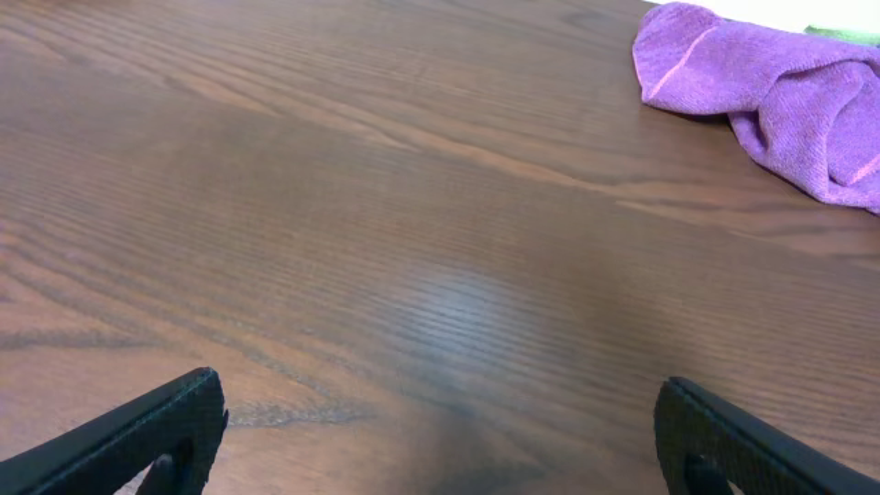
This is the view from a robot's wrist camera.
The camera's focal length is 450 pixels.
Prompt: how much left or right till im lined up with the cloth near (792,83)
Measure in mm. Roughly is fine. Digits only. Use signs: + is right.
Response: +250

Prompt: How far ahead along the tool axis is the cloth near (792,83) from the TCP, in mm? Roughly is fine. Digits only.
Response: 262

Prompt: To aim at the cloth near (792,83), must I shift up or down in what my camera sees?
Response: up

